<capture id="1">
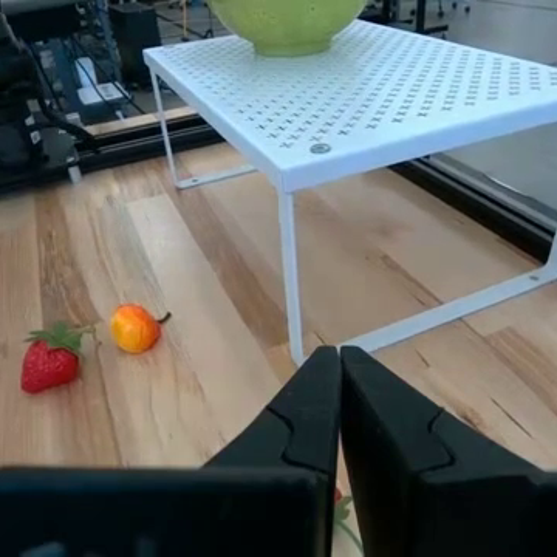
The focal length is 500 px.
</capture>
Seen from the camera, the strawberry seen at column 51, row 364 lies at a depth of 302 mm.
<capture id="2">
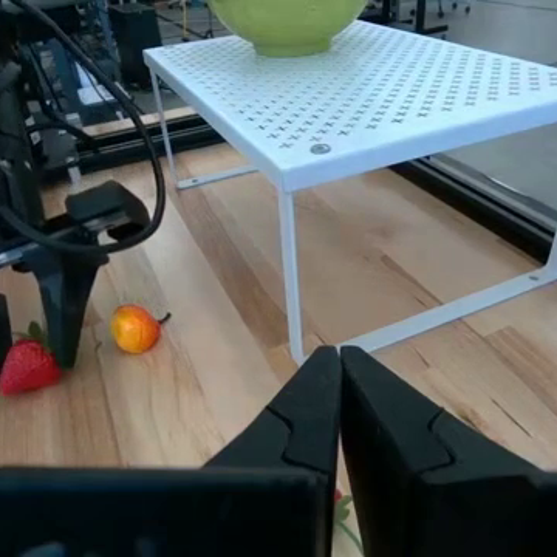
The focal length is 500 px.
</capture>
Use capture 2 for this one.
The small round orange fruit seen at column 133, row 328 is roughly 34 mm across.
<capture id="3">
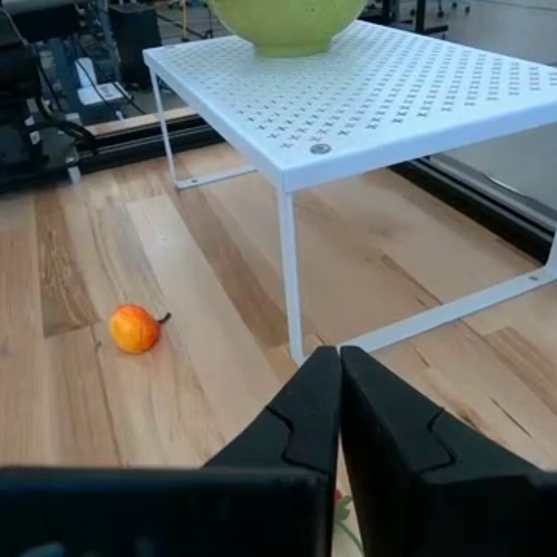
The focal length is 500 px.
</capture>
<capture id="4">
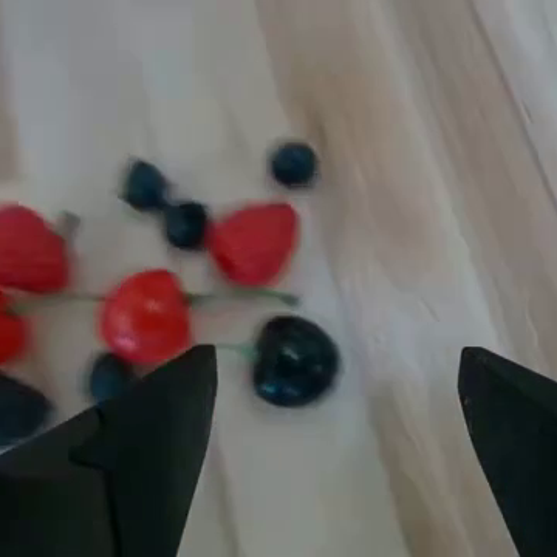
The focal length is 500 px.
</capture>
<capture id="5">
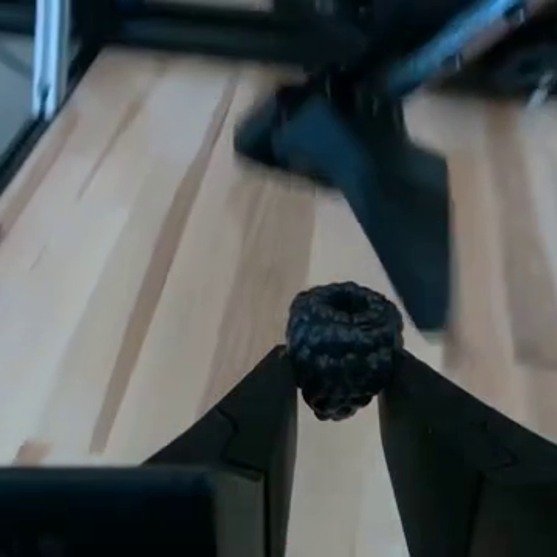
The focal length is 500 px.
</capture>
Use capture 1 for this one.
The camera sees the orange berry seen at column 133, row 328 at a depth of 325 mm.
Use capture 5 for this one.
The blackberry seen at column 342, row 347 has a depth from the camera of 88 mm.
